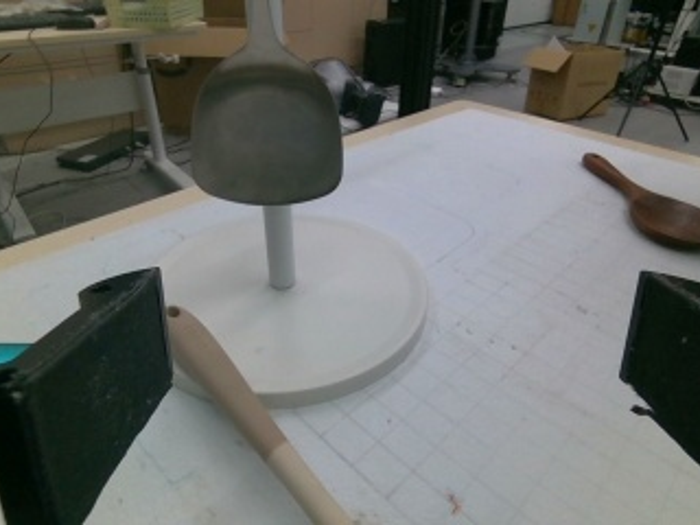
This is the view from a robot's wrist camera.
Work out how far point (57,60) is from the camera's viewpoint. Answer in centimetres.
172.0 centimetres
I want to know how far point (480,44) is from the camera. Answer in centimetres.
401.2 centimetres
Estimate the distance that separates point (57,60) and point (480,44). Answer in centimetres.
334.6 centimetres
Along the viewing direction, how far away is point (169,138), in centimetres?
240.2 centimetres
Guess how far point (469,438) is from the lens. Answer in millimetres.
253 millimetres
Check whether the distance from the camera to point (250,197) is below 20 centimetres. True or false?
false
